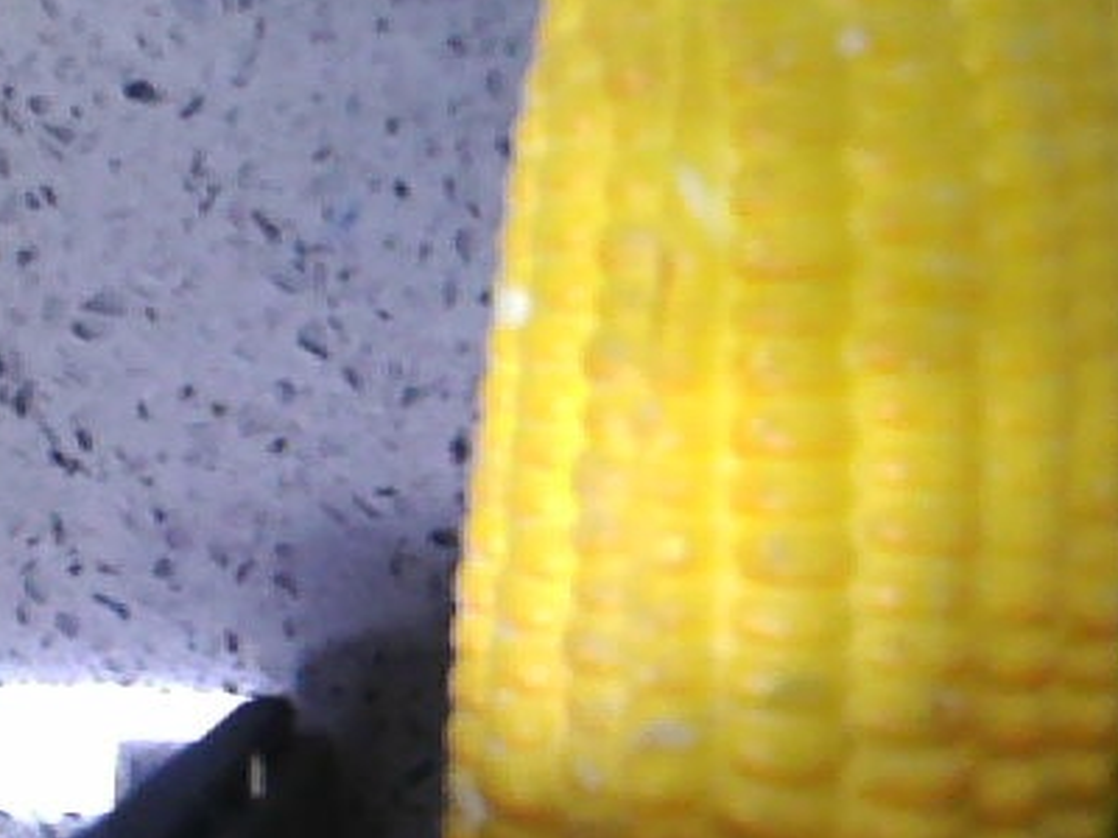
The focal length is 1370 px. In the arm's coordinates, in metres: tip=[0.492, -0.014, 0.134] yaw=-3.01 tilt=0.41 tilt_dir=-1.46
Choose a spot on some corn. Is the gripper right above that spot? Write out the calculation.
Corn: pixel (797, 470)
Going straight down, the gripper lands at: (711, 786)
Gap right in the picture ≈ 0.006 m
Gap up in the picture ≈ 0.027 m
Picture right, in the arm's axes = (cos(yaw), sin(yaw)) = (cos(-3.01), sin(-3.01)) = (-0.991, -0.131)
Picture up, in the arm's axes = (-sin(yaw), cos(yaw)) = (0.131, -0.991)
Move = gap right · picture right + gap up · picture up = 0.006 · (-0.991, -0.131) + 0.027 · (0.131, -0.991) = (-0.002, -0.028) m
Goal = tip + move = (0.492, -0.014) + (-0.002, -0.028) = (0.490, -0.042) m
Length of the move = √((-0.002)² + (-0.028)²) = 0.028 m
Lined up (within 0.02 m)? 0.028 ≥ 0.02, so no
